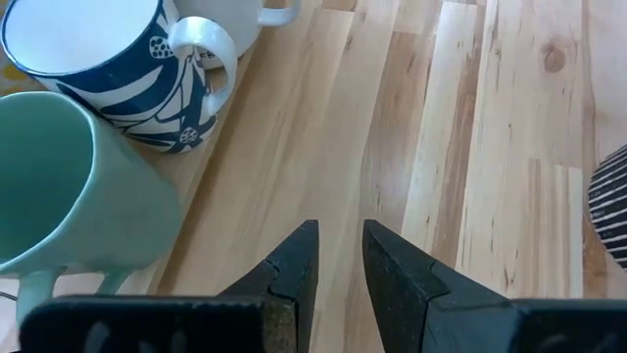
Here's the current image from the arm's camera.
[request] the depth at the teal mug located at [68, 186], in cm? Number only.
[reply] 20.4
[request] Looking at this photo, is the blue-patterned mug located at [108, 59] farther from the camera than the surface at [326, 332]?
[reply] no
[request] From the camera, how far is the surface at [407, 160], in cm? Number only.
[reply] 27.5
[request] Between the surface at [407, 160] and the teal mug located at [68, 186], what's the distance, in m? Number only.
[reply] 0.251
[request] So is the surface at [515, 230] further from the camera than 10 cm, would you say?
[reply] yes
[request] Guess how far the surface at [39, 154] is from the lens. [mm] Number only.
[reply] 180
